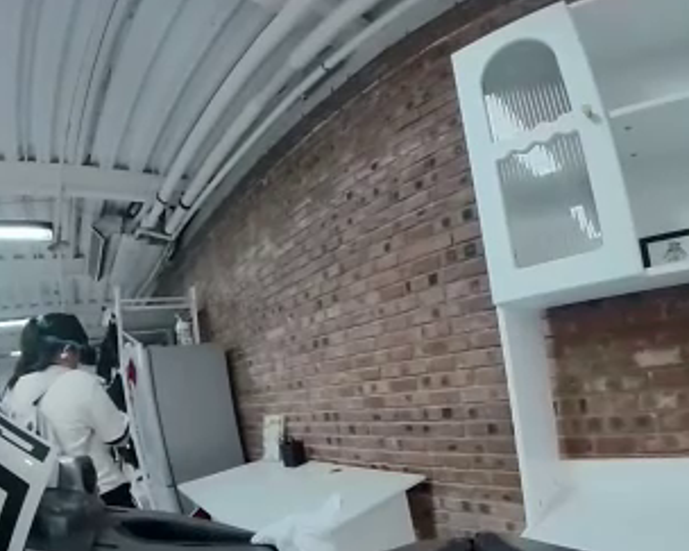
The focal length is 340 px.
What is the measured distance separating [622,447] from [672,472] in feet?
0.51

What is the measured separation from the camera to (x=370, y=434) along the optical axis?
1.33 m

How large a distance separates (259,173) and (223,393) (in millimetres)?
1386

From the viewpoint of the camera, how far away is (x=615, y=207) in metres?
0.47

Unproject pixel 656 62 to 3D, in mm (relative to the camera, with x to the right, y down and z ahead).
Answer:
(704, -613, 602)

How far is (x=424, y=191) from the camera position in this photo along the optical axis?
4.011 feet

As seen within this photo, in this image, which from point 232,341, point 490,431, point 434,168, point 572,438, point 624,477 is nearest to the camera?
point 624,477

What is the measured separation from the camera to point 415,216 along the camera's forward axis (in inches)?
48.90

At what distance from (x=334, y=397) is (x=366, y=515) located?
0.65m

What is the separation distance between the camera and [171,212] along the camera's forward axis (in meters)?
2.81

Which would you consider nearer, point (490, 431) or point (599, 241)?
point (599, 241)

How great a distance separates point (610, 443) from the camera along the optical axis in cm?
62.3

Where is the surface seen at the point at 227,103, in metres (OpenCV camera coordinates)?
(-0.593, -0.832, 1.725)

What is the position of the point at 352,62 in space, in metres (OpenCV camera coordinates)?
(-0.018, -0.999, 1.607)

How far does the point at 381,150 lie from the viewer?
1421mm

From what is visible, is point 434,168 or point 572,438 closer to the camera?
point 572,438

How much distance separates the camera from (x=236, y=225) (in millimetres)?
2446

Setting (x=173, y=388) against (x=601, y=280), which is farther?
(x=173, y=388)

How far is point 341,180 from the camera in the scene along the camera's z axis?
63.04 inches

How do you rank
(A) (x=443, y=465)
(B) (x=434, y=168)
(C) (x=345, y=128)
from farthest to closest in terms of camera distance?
(C) (x=345, y=128)
(B) (x=434, y=168)
(A) (x=443, y=465)

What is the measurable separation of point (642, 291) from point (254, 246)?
6.596ft

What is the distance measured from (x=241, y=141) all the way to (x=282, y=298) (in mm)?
935

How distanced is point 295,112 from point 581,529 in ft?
7.12
